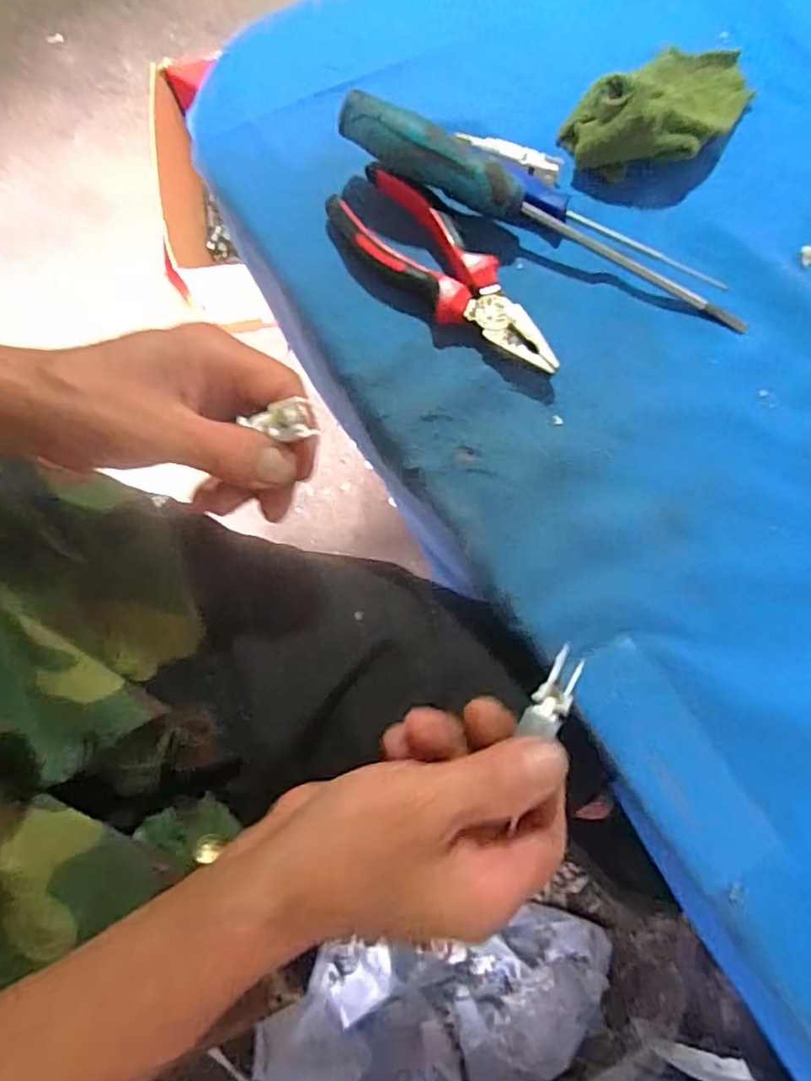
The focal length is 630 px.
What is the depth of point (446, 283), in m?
0.338
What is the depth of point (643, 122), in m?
0.357
